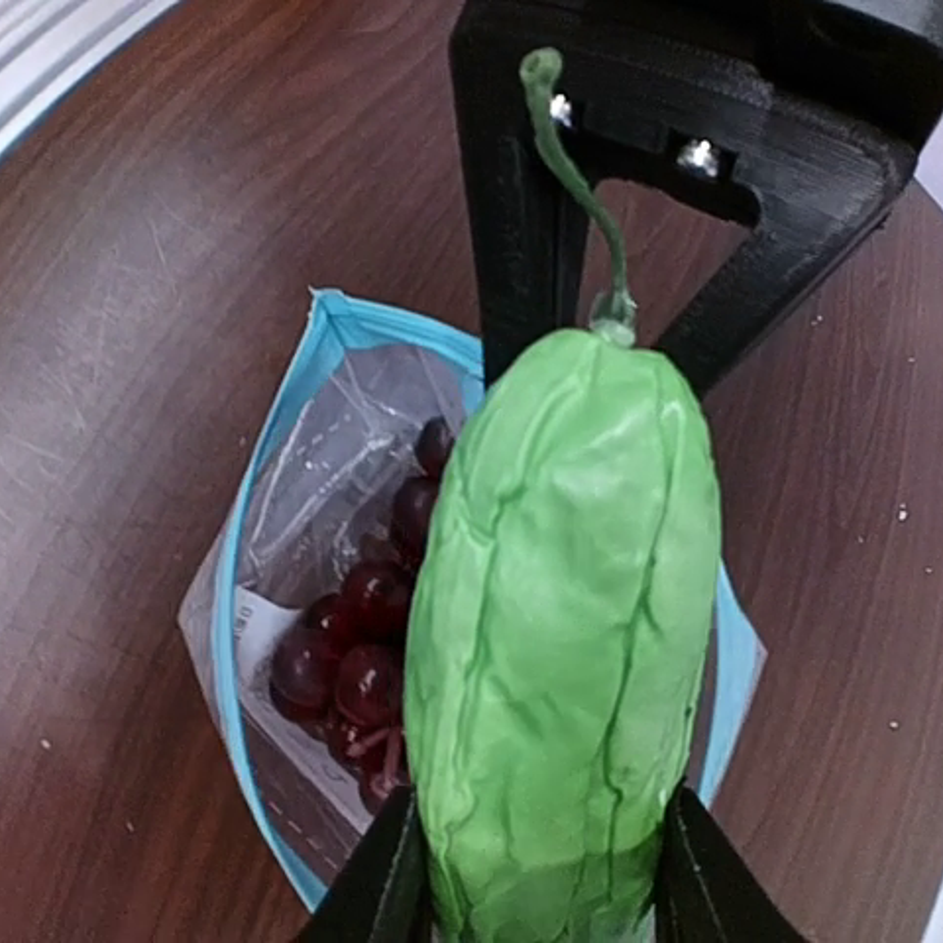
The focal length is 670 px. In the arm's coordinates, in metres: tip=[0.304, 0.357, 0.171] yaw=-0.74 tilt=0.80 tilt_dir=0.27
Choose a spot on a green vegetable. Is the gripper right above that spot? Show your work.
Green vegetable: at (562, 651)
Spot straight below the gripper: (552, 824)
Error right in the picture ≈ -0.012 m
Error up in the picture ≈ 0.028 m
Picture right, in the arm's axes = (cos(yaw), sin(yaw)) = (cos(-0.74), sin(-0.74)) = (0.738, -0.674)
Picture up, in the arm's axes = (-sin(yaw), cos(yaw)) = (0.674, 0.738)
Move = error right × picture right + error up × picture up = -0.012 × (0.738, -0.674) + 0.028 × (0.674, 0.738) = (0.010, 0.029) m
Target = tip + move = (0.304, 0.357) + (0.010, 0.029) = (0.314, 0.386) m
Distance to move = √(0.010² + 0.029²) = 0.031 m
Lined up (within 0.02 m)? 0.031 ≥ 0.02, so no
